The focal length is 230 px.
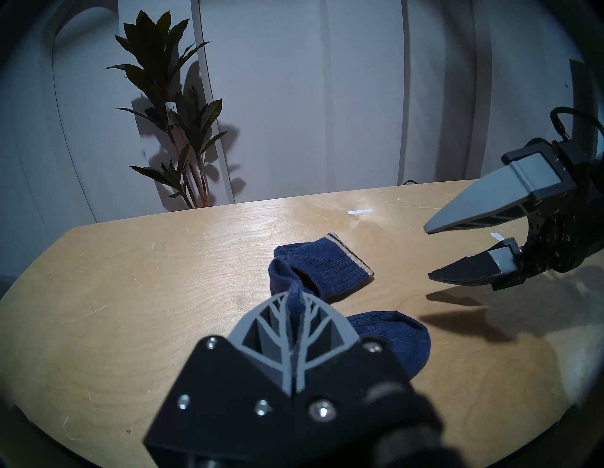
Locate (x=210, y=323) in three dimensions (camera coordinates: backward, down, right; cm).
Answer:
(-22.1, 9.1, -8.7)

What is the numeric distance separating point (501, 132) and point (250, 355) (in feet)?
7.988

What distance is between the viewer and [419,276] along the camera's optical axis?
0.250 m

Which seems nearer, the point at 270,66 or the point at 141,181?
the point at 270,66

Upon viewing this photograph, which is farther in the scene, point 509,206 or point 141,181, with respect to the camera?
point 141,181

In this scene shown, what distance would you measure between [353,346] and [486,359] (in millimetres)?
172

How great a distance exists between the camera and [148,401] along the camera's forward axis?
15.2 cm

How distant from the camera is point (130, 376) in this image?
170mm

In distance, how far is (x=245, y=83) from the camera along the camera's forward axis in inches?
58.55

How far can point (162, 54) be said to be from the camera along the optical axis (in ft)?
3.292

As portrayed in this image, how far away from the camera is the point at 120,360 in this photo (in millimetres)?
184

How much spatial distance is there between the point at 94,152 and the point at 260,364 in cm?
227.5

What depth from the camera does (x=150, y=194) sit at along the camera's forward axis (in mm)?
1767

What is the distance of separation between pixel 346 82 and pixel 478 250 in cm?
148.6

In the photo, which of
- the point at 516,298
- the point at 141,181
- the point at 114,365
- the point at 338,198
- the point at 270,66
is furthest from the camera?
the point at 141,181

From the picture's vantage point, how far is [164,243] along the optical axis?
36.3 centimetres

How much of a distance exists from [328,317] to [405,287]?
0.176 m

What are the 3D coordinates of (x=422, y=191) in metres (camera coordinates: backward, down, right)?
(-0.451, -0.084, 0.255)

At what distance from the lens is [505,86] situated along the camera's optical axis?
139.6cm

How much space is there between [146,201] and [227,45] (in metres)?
1.338

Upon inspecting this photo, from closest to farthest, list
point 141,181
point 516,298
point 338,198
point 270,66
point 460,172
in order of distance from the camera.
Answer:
point 516,298, point 338,198, point 270,66, point 141,181, point 460,172

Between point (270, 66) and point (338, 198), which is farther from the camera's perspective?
point (270, 66)

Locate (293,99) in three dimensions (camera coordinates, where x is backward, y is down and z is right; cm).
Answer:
(-156.4, -94.2, -3.1)
